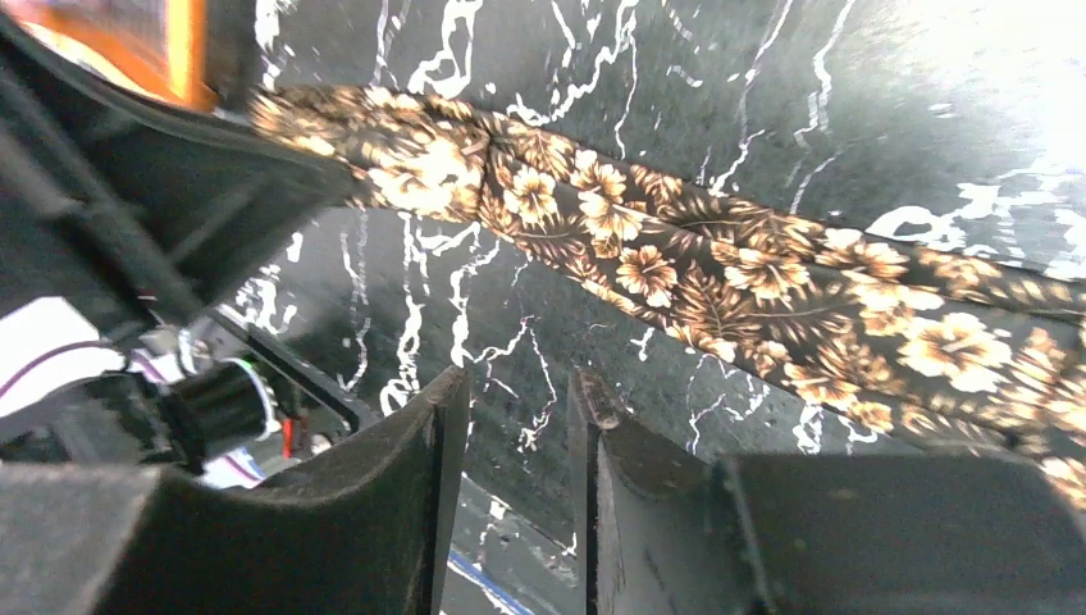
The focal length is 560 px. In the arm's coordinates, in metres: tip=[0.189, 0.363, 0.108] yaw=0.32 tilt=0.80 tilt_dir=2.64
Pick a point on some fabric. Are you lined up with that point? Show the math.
Fabric: pixel (915, 336)
Where the gripper would land if lowered vertically: (644, 302)
Error right in the image ≈ 0.088 m
Error up in the image ≈ 0.006 m (as if seen from straight overhead; perspective puts the point's pixel below the landing spot)
Image right, in the arm's axes = (cos(yaw), sin(yaw)) = (cos(0.32), sin(0.32)) = (0.949, 0.315)
Image up, in the arm's axes = (-sin(yaw), cos(yaw)) = (-0.315, 0.949)
Move = error right × image right + error up × image up = 0.088 × (0.949, 0.315) + 0.006 × (-0.315, 0.949) = (0.082, 0.033) m
New position = tip + move = (0.189, 0.363) + (0.082, 0.033) = (0.271, 0.396) m
Length of the move = √(0.082² + 0.033²) = 0.088 m
Lined up (within 0.02 m)? 0.088 ≥ 0.02, so no
